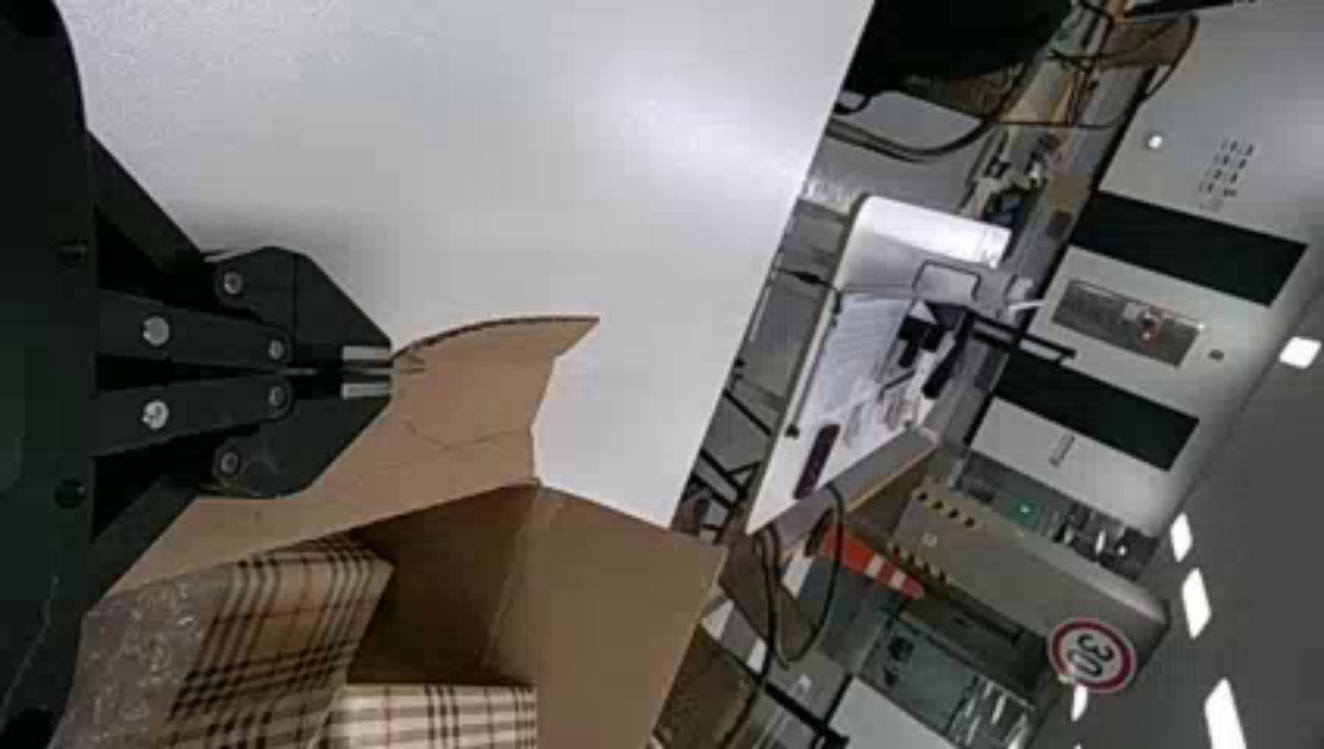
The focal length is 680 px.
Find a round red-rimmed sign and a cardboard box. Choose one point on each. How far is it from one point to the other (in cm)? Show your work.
Round red-rimmed sign: pixel (1091, 650), depth ≈ 406.2 cm
Cardboard box: pixel (548, 594), depth ≈ 26.2 cm
Difference across the image ≈ 309.6 cm
Depth difference = 406.2 - 26.2 = 380.0 cm
Total distance = sqrt(difference across the image^2 + depth difference^2) = sqrt(309.6^2 + 380.0^2) = 490.2 cm
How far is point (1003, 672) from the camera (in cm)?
813.0
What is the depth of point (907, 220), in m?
1.132
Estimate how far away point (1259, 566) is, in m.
5.033
